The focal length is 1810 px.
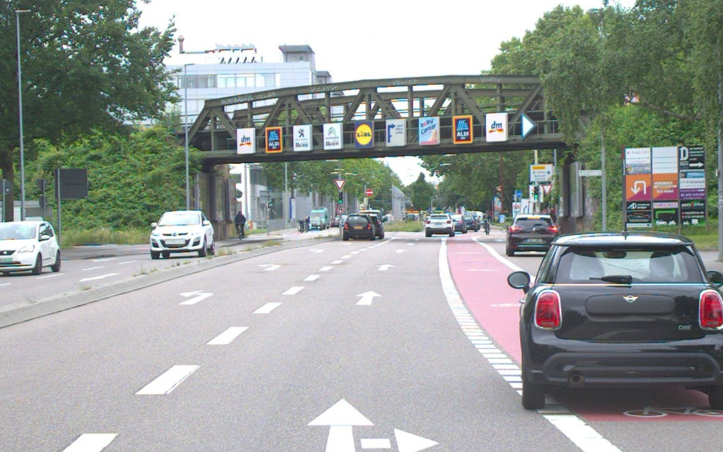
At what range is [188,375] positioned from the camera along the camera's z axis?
678 inches

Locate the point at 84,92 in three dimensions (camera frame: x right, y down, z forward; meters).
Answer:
(-12.15, -5.80, 79.70)

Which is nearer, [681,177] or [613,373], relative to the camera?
[613,373]

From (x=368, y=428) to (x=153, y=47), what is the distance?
6668 centimetres

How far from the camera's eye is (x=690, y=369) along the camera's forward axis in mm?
13433

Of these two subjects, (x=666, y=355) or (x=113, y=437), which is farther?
(x=666, y=355)

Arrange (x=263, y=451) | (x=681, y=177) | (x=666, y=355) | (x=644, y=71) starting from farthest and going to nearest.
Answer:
(x=681, y=177) → (x=644, y=71) → (x=666, y=355) → (x=263, y=451)

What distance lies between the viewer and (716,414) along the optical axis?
14087 mm

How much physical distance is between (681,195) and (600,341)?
64827 millimetres

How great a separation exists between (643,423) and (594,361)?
593 millimetres

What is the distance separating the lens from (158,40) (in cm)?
7877

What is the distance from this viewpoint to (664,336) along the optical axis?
13.5 m

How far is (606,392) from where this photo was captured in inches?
532

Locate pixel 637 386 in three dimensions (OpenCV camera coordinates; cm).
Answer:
(205, 118, 1343)

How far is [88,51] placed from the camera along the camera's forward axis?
79.3 m

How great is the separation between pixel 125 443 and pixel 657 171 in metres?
67.4

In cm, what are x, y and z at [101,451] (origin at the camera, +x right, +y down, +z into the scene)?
(-169, 145, 1176)

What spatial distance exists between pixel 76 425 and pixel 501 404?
11.9ft

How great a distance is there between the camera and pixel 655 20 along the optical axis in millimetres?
65638

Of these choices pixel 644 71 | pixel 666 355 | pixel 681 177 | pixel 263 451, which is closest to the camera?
pixel 263 451

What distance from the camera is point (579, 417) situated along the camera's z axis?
548 inches

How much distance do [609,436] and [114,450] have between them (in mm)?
3476

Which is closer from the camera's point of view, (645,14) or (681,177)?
(645,14)
